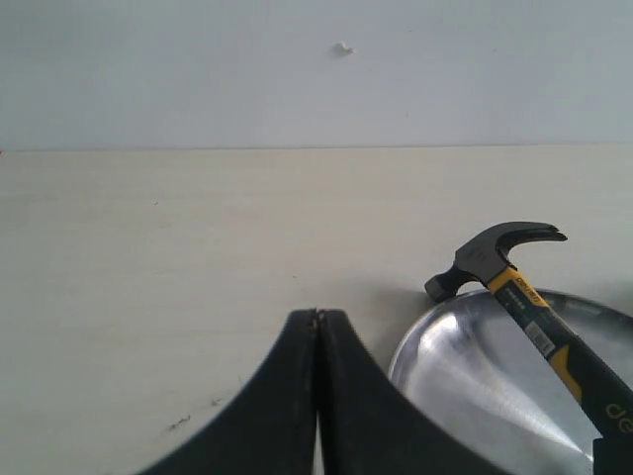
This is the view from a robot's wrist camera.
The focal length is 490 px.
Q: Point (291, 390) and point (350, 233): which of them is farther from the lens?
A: point (350, 233)
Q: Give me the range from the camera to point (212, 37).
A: about 51.0 centimeters
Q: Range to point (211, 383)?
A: about 33.5 centimeters
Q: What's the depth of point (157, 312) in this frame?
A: about 38.3 centimeters
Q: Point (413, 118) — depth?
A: about 60.2 centimeters
